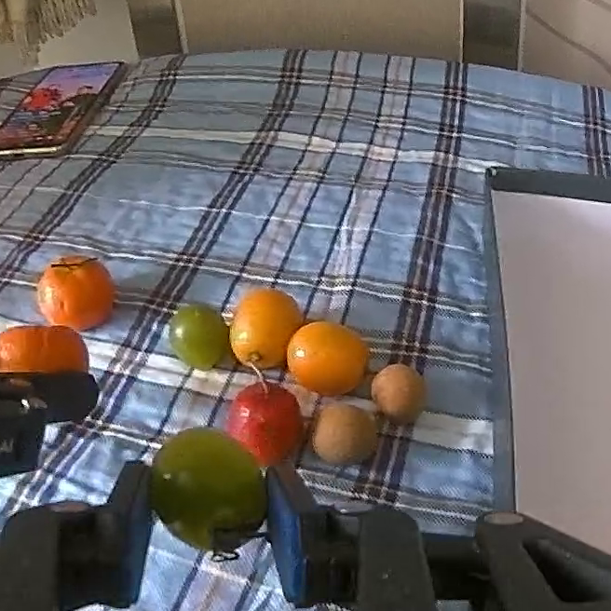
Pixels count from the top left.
A graduated filter darkens the photo progressively toward its bottom edge. Which of the phone or the orange at pixel <324, 355> gets darkened more?
[A] the phone
[B] the orange
B
Which way should I push the phone to get it farther from the orange at pixel <324, 355>: right or left, from the camera's view?
[A] left
[B] right
A
If you cropped inward from the right edge of this photo, which would be cut off first, the phone or the orange at pixel <324, 355>?
[A] the orange
[B] the phone
A
If the green fruit at pixel <205, 477> and the phone were slid sideways until both sat on one line of sight from the camera, which would block the view of the other, the phone or the green fruit at pixel <205, 477>?
[A] the green fruit
[B] the phone
A
Were both items moved onto the same ray from the camera without changing their distances, which would be the occluder, the green fruit at pixel <205, 477> or the phone?
[A] the phone
[B] the green fruit
B
